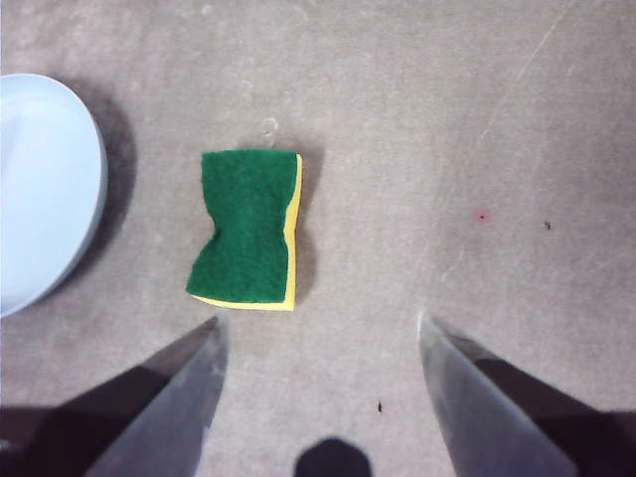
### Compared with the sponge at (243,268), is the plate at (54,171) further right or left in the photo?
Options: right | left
left

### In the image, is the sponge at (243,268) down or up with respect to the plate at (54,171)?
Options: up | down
down

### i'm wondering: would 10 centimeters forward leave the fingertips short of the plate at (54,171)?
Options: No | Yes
Yes

